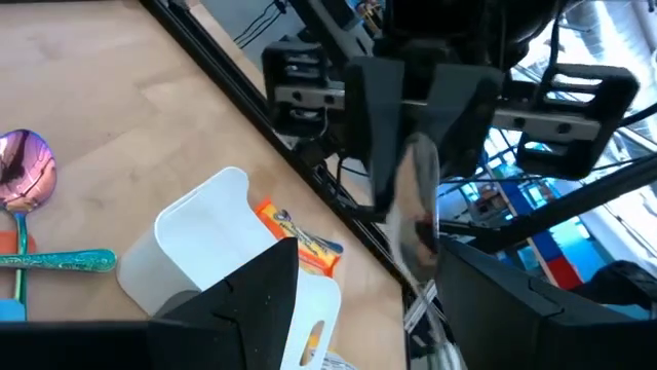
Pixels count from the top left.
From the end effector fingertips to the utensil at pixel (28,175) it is 0.28 metres.
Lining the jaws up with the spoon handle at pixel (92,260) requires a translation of 0.20 metres left and 0.09 metres down.
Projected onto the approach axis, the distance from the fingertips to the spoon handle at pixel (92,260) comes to 0.13 metres.
